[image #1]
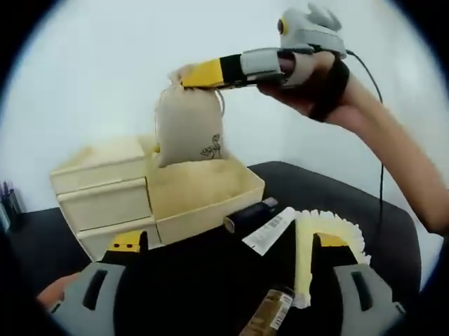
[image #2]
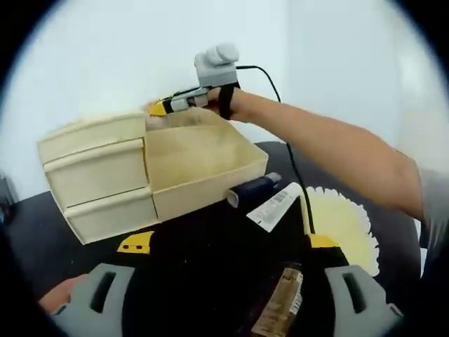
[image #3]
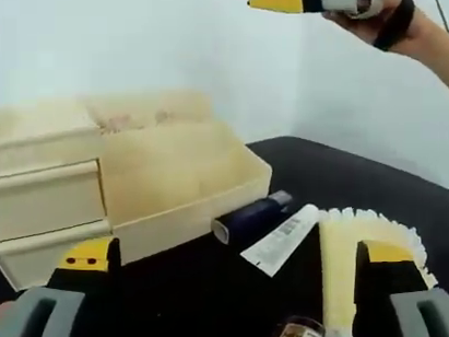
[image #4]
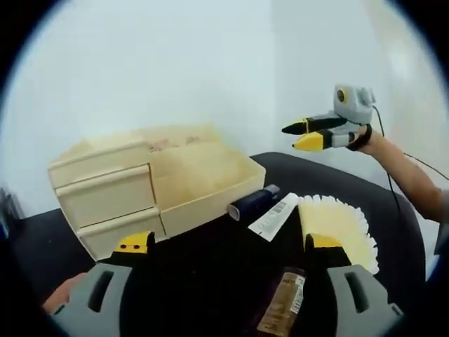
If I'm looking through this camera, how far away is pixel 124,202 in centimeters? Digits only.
14.1
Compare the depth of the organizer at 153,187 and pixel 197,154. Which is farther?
pixel 197,154
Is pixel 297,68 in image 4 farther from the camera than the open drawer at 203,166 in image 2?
Yes
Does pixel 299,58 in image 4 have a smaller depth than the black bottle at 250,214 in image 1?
No
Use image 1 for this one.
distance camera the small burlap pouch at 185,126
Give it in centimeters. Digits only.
14.3
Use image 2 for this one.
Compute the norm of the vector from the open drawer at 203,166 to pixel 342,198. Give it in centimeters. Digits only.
28.7
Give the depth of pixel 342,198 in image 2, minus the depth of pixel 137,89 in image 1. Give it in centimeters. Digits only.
-5.0
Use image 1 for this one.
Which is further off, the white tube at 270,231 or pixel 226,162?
pixel 226,162
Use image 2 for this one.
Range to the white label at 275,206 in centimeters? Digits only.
22.0
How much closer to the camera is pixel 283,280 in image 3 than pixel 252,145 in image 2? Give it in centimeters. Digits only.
9.1
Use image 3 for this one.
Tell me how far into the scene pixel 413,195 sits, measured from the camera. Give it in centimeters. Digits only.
35.0
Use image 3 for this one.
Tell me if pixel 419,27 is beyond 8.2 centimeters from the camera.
Yes
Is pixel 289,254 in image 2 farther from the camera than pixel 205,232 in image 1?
No
